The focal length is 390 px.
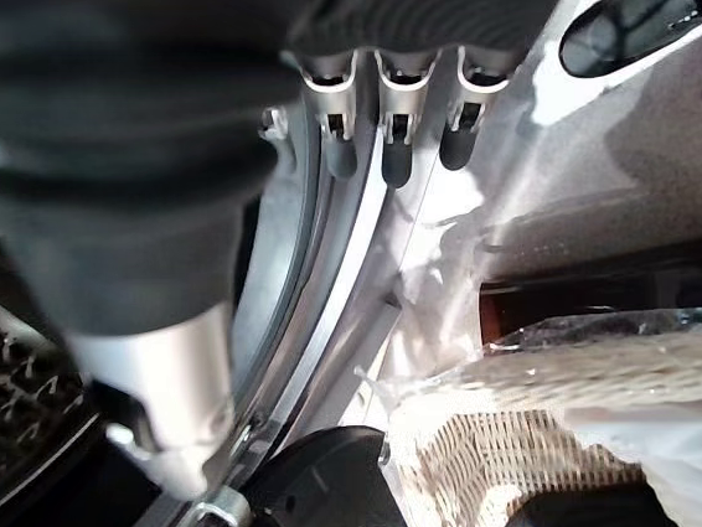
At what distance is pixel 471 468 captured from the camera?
33.7cm

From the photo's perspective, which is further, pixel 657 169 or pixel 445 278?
pixel 445 278

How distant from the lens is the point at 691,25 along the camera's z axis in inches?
16.61

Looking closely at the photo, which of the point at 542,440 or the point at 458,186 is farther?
the point at 458,186

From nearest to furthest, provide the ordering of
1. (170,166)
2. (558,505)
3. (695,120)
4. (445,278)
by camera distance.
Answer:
(170,166) → (558,505) → (695,120) → (445,278)

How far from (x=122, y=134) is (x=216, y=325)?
0.135ft

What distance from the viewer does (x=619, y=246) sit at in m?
0.563

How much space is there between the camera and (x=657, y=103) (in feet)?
1.585

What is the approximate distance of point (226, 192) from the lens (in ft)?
0.212

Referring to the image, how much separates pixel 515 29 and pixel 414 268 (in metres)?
0.654

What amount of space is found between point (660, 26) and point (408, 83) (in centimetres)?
47.1

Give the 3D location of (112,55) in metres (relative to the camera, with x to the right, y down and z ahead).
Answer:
(-0.028, -0.025, 0.047)

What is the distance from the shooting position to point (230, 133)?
0.202ft

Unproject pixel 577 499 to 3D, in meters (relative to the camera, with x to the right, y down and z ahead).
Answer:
(0.186, 0.194, 0.319)

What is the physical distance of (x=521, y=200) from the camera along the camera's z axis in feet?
1.945

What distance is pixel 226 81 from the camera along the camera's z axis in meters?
0.056

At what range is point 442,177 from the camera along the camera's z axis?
628 mm

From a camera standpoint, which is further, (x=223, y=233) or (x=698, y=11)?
(x=698, y=11)

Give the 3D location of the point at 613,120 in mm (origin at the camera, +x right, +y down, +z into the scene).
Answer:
(336, -182, 509)

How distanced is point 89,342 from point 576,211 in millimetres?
627

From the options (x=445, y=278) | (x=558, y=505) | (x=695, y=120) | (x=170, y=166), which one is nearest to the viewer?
(x=170, y=166)

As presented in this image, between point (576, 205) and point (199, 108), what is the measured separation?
0.618 meters

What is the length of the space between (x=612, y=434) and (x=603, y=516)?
0.140 metres
